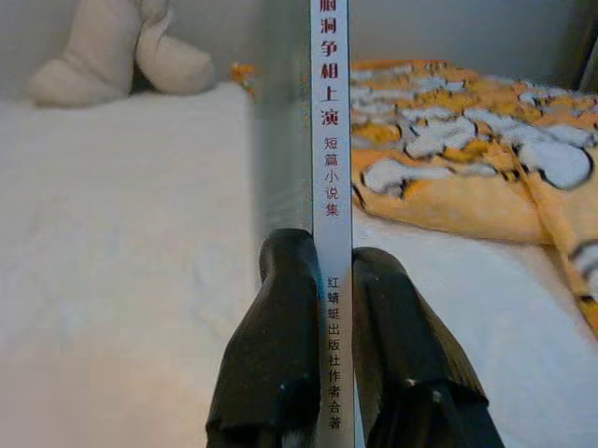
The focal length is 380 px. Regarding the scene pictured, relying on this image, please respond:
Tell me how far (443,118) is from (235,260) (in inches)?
22.53

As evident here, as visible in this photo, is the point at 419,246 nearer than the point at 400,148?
Yes

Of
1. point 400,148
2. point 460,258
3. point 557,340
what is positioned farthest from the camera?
point 400,148

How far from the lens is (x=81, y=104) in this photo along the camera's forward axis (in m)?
0.93

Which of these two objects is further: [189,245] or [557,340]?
[189,245]

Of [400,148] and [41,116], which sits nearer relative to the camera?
[400,148]

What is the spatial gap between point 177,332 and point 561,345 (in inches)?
12.34

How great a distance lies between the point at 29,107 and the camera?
931 mm

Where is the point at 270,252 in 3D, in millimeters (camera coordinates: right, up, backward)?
(-8, -6, -89)

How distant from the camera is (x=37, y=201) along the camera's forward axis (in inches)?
20.63

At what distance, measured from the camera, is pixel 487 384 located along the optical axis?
0.28m

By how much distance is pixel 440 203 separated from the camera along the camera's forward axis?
17.03 inches

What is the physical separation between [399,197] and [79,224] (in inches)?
15.63

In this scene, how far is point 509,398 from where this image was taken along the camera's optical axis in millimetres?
277

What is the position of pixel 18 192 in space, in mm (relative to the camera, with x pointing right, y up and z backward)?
(-410, 46, -544)

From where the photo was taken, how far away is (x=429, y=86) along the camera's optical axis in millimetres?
1033

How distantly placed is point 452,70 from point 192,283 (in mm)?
1171

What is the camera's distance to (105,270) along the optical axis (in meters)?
0.39

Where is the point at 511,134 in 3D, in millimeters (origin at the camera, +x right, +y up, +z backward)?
(369, 160, -672)

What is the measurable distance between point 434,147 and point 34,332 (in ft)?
1.89

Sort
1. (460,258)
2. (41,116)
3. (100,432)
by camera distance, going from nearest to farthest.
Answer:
(100,432) → (460,258) → (41,116)

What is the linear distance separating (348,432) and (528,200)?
0.41 meters

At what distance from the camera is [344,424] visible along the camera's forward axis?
0.308 ft
